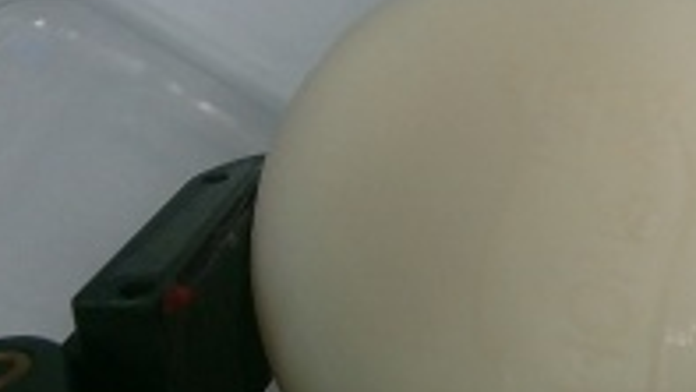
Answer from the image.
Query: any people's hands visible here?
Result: No, none visible.
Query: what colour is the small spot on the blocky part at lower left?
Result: The small spot is red.
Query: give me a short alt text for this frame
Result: Close-up of a smooth, rounded pale object beside a dark blocky part, with a grey background.
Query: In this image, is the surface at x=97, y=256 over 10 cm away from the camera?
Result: Yes.
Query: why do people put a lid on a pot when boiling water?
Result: The lid traps heat and steam, so the water boils faster.
